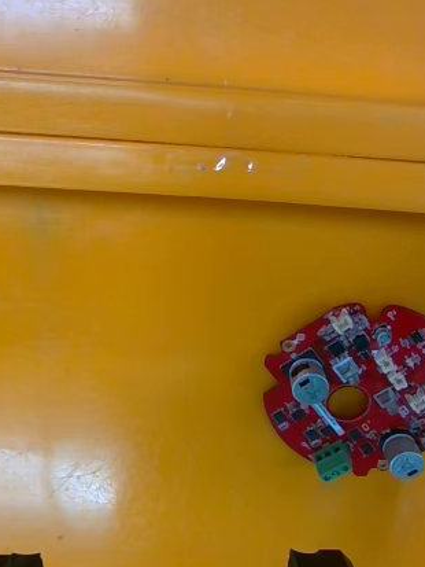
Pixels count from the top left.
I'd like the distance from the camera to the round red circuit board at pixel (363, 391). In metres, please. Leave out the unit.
0.260
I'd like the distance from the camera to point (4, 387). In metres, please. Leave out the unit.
0.247
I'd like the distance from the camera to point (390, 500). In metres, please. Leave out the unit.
0.287
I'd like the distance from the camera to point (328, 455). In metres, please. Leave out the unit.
0.265
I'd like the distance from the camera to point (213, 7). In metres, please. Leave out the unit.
0.211
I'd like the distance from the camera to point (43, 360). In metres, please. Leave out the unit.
0.245
